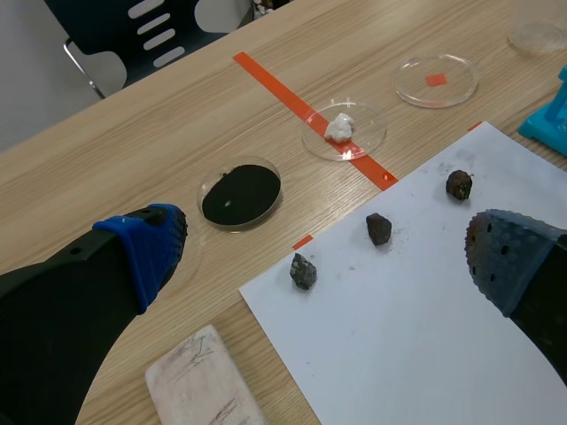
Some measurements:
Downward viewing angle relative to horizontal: 54 degrees
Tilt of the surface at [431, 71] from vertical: 89 degrees
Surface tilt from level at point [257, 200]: 2 degrees
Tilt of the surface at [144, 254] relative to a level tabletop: 88 degrees
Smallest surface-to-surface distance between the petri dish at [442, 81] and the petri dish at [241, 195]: 169 millimetres
